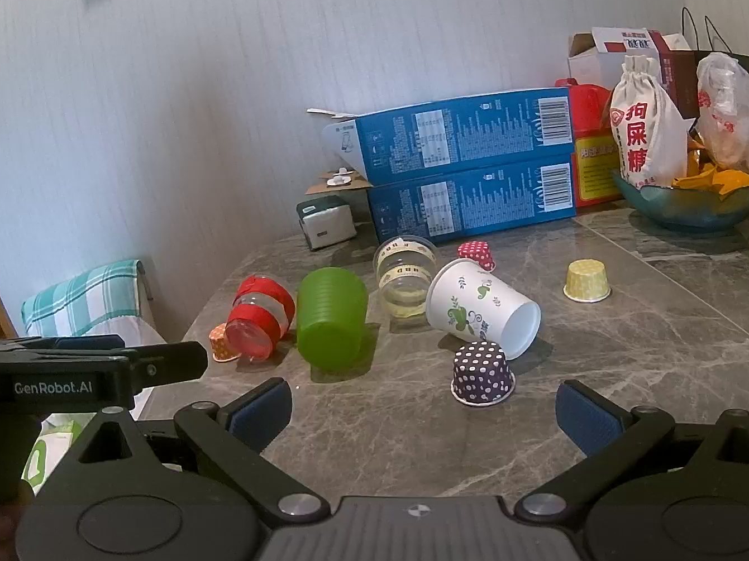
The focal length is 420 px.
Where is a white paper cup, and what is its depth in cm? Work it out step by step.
Location: (471, 305)
Edges: (430, 284), (538, 329)
Size in pixels = √((538 − 430)² + (329 − 284)²) = 117 px
Physical size ≈ 9.8 cm
Distance = focal length × physical size / size in pixels = 420 × 9.8 / 117 = 35.2 cm
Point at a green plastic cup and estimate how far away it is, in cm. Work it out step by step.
Location: (332, 297)
Edges: (297, 317), (365, 321)
Size in pixels = √((365 − 297)² + (321 − 317)²) = 68 px
Physical size ≈ 6.2 cm
Distance = focal length × physical size / size in pixels = 420 × 6.2 / 68 = 38.3 cm
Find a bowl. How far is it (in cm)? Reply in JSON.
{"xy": [679, 209], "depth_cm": 44.4}
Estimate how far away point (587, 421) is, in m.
0.11
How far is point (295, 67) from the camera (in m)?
0.70
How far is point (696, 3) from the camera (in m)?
0.68
